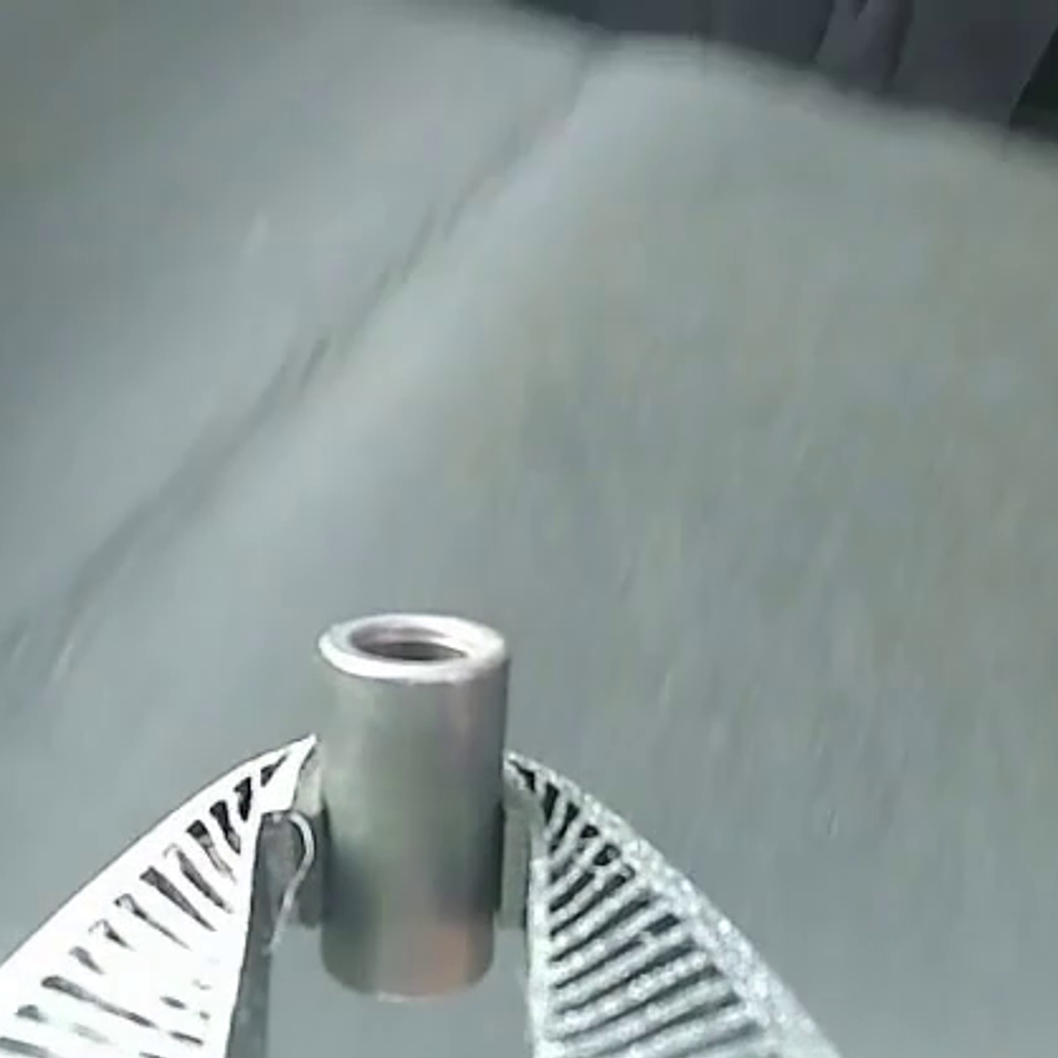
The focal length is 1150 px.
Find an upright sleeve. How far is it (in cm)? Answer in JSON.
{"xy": [413, 864], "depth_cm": 11.9}
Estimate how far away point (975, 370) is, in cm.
35.6
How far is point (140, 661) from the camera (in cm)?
30.0
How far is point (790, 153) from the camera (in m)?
0.417
